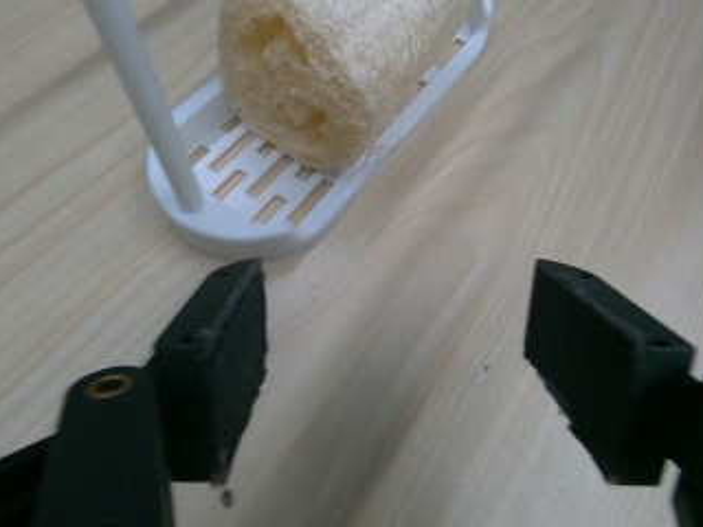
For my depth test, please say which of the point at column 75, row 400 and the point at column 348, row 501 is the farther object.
The point at column 348, row 501
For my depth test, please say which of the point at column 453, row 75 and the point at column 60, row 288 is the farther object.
The point at column 453, row 75
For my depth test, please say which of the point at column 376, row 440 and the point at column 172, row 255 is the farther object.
The point at column 172, row 255
